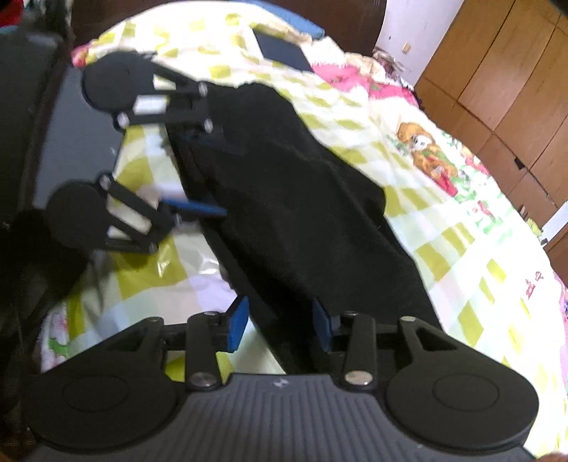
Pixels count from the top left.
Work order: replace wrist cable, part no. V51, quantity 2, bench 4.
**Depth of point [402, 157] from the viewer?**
Roughly 61.4 centimeters from the viewpoint.

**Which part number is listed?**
V51

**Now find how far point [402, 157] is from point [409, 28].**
~168.7 centimeters

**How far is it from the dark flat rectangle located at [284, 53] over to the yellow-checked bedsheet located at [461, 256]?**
~79.8 centimeters

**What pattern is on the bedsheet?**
It has pale yellow and white checks, with colourful cartoon-like prints in places.

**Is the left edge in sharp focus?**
No, the dark mechanical parts along the left edge are blurry.

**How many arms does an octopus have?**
An octopus has eight arms.

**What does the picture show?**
A black gripper with blue-tipped fingers is over a dark garment or cloth lying on a patterned bedsheet.

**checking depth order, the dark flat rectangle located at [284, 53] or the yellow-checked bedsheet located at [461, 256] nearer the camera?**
The yellow-checked bedsheet sits closer.

